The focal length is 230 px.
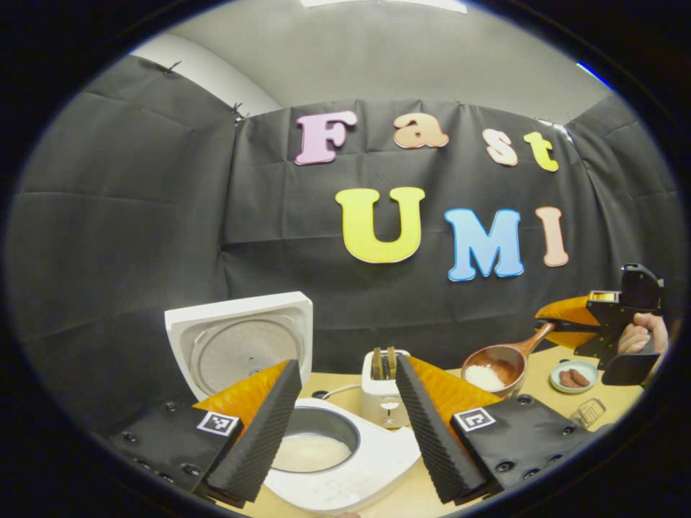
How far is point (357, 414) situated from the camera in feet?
1.69

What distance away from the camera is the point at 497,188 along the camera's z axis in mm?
812

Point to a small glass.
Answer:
(588,412)

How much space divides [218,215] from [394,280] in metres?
0.81

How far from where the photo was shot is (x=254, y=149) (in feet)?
3.09

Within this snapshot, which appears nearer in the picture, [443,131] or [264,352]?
[264,352]

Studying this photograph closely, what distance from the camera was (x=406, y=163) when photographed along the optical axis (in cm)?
87.3

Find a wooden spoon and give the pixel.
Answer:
(497, 366)

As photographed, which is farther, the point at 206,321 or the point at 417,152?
the point at 417,152

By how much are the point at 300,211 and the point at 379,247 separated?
358 mm

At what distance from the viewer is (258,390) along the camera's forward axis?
0.10m

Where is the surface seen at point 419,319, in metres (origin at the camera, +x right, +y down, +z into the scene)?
(0.294, 0.269, 0.841)

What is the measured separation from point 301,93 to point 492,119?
2.16 meters

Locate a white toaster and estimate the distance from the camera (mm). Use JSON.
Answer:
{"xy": [381, 393], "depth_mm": 427}

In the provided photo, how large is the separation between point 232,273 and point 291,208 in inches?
15.94

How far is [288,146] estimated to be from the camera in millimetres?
935

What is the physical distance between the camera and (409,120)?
34.33 inches

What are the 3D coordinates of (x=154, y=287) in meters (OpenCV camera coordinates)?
(-0.644, 0.105, 0.567)

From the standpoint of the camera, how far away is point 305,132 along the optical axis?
3.042 feet

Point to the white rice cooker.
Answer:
[353, 475]
